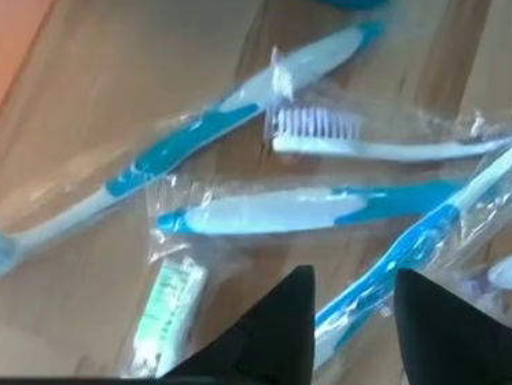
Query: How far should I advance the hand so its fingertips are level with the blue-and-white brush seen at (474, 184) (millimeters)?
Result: Roughly 64 mm
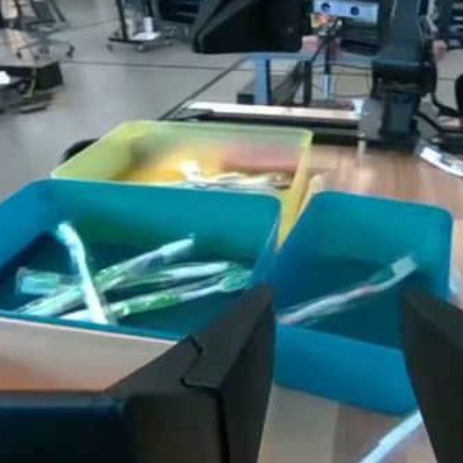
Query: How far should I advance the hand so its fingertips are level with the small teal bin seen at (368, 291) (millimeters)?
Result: Roughly 233 mm
